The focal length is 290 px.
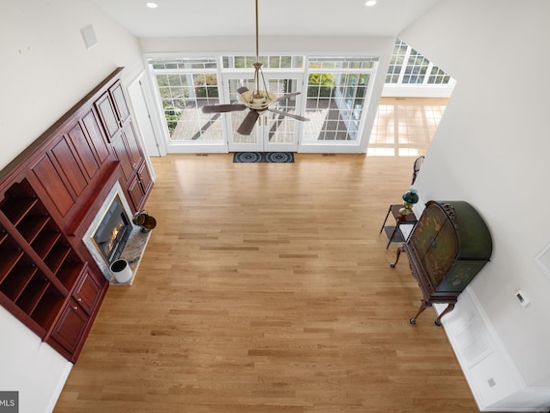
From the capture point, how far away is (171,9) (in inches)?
166

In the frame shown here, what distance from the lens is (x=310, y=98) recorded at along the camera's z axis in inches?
247

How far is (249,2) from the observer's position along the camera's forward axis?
403 centimetres

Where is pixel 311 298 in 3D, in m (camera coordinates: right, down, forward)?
(0.50, 1.28, 4.10)

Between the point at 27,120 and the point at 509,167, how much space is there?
4.74 meters

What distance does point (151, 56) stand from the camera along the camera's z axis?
216 inches

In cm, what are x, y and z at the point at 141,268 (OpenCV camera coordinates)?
(-206, 95, 440)

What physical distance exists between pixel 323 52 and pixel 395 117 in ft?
12.1

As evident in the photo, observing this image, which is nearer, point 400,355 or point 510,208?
point 510,208

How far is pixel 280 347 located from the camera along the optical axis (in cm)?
358

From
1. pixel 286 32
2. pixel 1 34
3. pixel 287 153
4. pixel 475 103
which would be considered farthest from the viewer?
pixel 287 153

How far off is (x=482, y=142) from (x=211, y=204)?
4.20 m

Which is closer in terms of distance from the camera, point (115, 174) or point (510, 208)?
point (510, 208)

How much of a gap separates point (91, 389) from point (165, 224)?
260cm

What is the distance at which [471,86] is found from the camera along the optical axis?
353cm

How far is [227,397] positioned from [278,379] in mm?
592

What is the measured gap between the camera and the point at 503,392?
9.75ft

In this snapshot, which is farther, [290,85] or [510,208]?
[290,85]

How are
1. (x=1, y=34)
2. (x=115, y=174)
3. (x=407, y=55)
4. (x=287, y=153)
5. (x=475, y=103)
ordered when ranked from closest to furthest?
1. (x=1, y=34)
2. (x=475, y=103)
3. (x=115, y=174)
4. (x=287, y=153)
5. (x=407, y=55)

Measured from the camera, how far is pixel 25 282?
2686 millimetres

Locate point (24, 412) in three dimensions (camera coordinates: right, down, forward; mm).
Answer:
(-2377, 1953, 2651)

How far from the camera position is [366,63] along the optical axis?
19.2ft

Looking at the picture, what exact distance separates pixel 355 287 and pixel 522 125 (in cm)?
266
